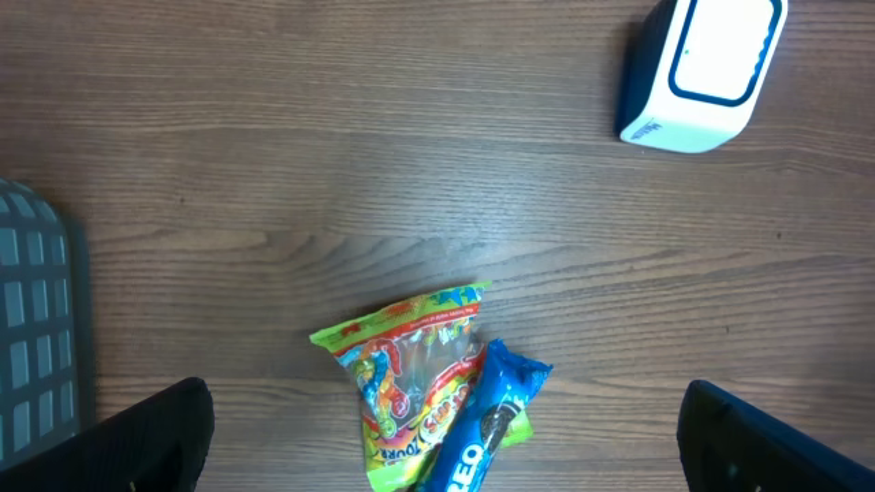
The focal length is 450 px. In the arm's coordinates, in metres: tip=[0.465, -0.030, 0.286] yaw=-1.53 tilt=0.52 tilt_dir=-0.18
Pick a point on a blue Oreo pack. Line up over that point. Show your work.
Blue Oreo pack: at (514, 375)
Spot straight below the gripper: (396, 306)
Offset right in the picture ~ 0.091 m
Offset up in the picture ~ -0.052 m
Picture right, in the arm's axes = (cos(yaw), sin(yaw)) = (cos(-1.53), sin(-1.53)) = (0.041, -0.999)
Picture up, in the arm's axes = (-sin(yaw), cos(yaw)) = (0.999, 0.041)
Move = offset right * picture right + offset up * picture up = 0.091 * (0.041, -0.999) + (-0.052) * (0.999, 0.041) = (-0.048, -0.093) m
Goal = tip + move = (0.465, -0.030) + (-0.048, -0.093) = (0.417, -0.123) m
Length of the move = sqrt((-0.048)**2 + (-0.093)**2) = 0.105 m
Already lined up (within 0.02 m)? 0.105 >= 0.02, so no
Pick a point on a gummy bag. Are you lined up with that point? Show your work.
Gummy bag: at (408, 350)
Spot straight below the gripper: (396, 306)
Offset right in the picture ~ 0.008 m
Offset up in the picture ~ -0.031 m
Picture right, in the arm's axes = (cos(yaw), sin(yaw)) = (cos(-1.53), sin(-1.53)) = (0.041, -0.999)
Picture up, in the arm's axes = (-sin(yaw), cos(yaw)) = (0.999, 0.041)
Move = offset right * picture right + offset up * picture up = 0.008 * (0.041, -0.999) + (-0.031) * (0.999, 0.041) = (-0.031, -0.009) m
Goal = tip + move = (0.465, -0.030) + (-0.031, -0.009) = (0.434, -0.039) m
Length of the move = sqrt((-0.031)**2 + (-0.009)**2) = 0.032 m
Lined up (within 0.02 m)? 0.032 >= 0.02, so no
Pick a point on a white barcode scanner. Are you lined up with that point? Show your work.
White barcode scanner: at (703, 49)
Spot straight below the gripper: (396, 306)
Offset right in the picture ~ 0.230 m
Offset up in the picture ~ 0.202 m
Picture right, in the arm's axes = (cos(yaw), sin(yaw)) = (cos(-1.53), sin(-1.53)) = (0.041, -0.999)
Picture up, in the arm's axes = (-sin(yaw), cos(yaw)) = (0.999, 0.041)
Move = offset right * picture right + offset up * picture up = 0.230 * (0.041, -0.999) + 0.202 * (0.999, 0.041) = (0.211, -0.221) m
Goal = tip + move = (0.465, -0.030) + (0.211, -0.221) = (0.676, -0.251) m
Length of the move = sqrt(0.211**2 + (-0.221)**2) = 0.306 m
Lined up (within 0.02 m)? 0.306 >= 0.02, so no
